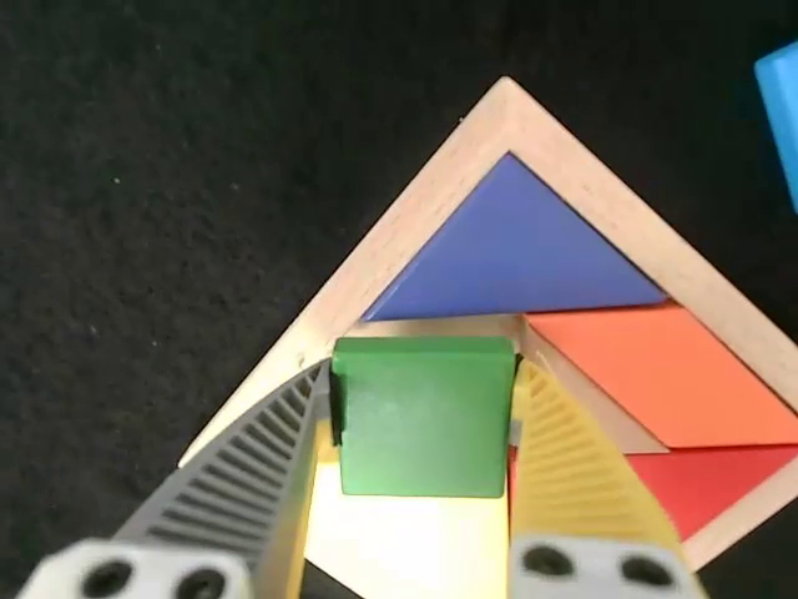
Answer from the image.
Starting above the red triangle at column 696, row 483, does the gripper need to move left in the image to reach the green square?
yes

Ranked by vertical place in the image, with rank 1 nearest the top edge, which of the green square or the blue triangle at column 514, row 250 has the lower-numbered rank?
the blue triangle

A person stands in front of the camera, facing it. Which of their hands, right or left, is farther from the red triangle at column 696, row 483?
right

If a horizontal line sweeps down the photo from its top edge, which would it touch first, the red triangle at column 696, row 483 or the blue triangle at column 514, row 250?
the blue triangle

